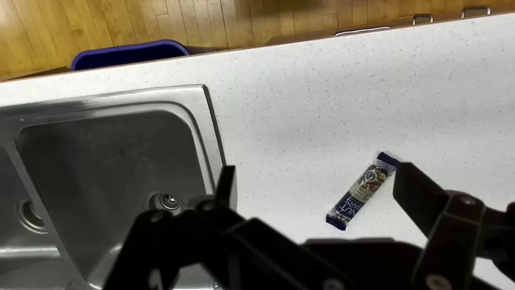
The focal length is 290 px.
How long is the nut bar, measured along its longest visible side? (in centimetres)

15.8 centimeters

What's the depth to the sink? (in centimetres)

47.1 centimeters

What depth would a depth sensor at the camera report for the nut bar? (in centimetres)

48.9 centimeters

